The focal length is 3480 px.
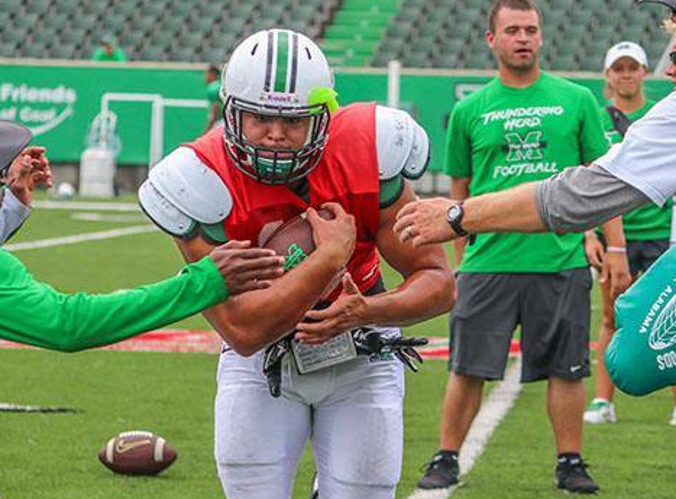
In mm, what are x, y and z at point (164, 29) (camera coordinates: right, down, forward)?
(-2715, -3439, 54364)

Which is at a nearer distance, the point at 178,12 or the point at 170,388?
the point at 170,388

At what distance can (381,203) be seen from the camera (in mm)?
9345

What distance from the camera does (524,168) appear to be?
14.3 meters

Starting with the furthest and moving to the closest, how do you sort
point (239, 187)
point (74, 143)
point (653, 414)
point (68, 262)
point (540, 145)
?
1. point (74, 143)
2. point (68, 262)
3. point (653, 414)
4. point (540, 145)
5. point (239, 187)

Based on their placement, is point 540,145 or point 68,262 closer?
point 540,145

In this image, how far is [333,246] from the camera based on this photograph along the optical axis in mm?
8735

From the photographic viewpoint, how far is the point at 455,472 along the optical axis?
14072mm

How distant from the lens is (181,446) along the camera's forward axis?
50.9ft

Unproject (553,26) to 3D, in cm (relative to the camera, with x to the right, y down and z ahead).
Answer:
(313, -323, 5044)

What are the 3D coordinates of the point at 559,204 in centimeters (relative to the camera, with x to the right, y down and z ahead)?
(51, -10, 794)

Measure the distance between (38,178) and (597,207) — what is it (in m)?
2.80

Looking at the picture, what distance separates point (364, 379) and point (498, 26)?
4.94 meters

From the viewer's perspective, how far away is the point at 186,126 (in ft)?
154

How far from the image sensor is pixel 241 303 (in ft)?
28.9

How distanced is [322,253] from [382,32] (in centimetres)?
4411

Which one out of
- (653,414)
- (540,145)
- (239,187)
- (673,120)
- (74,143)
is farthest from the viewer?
(74,143)

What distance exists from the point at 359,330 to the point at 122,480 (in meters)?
4.64

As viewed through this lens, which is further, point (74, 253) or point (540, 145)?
point (74, 253)

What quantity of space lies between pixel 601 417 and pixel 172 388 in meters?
2.69

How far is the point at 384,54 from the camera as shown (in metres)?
51.4

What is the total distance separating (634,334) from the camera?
29.0 ft

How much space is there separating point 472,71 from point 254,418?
3690 centimetres
